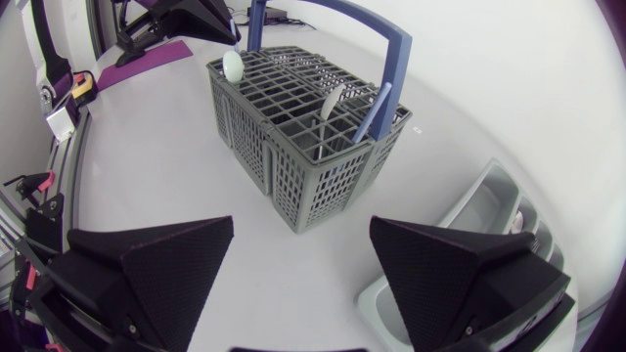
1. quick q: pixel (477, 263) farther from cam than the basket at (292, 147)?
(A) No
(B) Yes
(A) No
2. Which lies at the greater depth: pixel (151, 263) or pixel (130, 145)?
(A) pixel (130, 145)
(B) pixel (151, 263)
(A) pixel (130, 145)
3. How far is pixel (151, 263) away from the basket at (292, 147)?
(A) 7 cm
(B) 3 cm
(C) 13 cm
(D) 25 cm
(C) 13 cm
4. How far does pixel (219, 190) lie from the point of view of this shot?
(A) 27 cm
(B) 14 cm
(A) 27 cm
